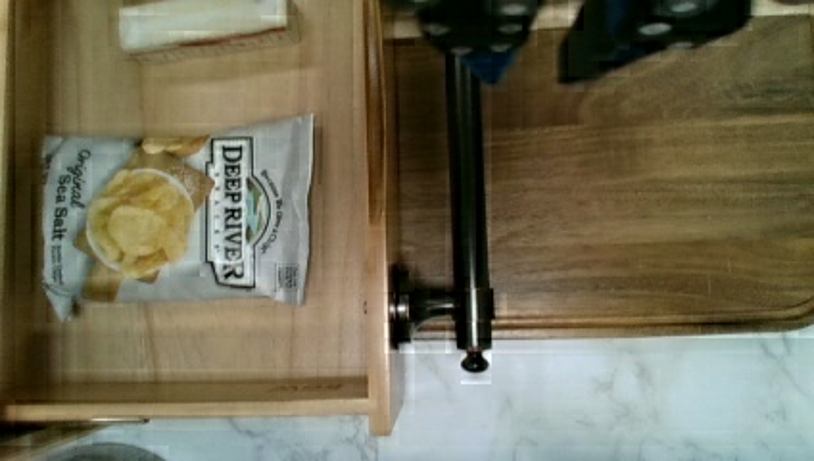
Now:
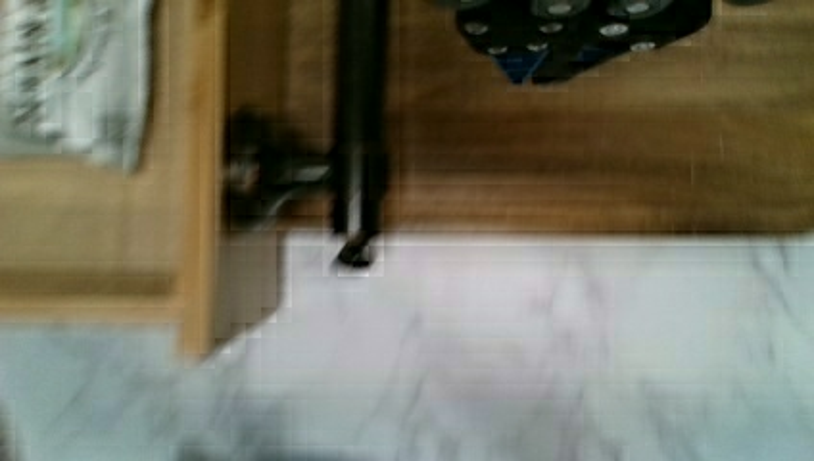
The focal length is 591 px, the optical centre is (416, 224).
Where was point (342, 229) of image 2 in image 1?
[464, 344]
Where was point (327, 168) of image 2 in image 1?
[453, 302]
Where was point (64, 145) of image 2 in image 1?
[256, 291]
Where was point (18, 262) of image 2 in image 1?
[213, 375]
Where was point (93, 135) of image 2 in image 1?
[275, 283]
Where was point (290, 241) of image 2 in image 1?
[410, 350]
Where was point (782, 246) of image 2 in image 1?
[785, 339]
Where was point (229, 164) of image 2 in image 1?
[391, 307]
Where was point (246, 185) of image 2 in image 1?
[403, 320]
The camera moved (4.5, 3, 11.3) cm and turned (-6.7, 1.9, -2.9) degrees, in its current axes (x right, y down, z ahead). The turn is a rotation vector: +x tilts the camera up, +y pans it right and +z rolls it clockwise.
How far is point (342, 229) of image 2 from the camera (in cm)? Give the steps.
Same point in image 1: (464, 344)
Lens distortion: small
Corrected for the turn = (464, 344) rotated by (6.7, -1.9, 2.9) degrees = (439, 275)
Disparity in x = 439 − 342 = 97 px
Pixels from centre = 439 − 416 = 23 px
Depth = (focal length × move right − pixels from centre × move ahead) ÷ disparity = (591 × 4.5 − 23 × 11.3) ÷ 97 = (2659.5 − 259.9) ÷ 97 = 2399.6 ÷ 97 = 24.7 cm
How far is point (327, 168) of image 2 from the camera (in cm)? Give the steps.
Same point in image 1: (453, 302)
Lens distortion: small
Corrected for the turn = (453, 302) rotated by (6.7, -1.9, 2.9) degrees = (431, 234)
Disparity in x = 431 − 327 = 104 px
Pixels from centre = 431 − 416 = 15 px
Depth = (focal length × move right − pixels from centre × move ahead) ÷ disparity = (591 × 4.5 − 15 × 11.3) ÷ 104 = (2659.5 − 169.5) ÷ 104 = 2490 ÷ 104 = 23.9 cm
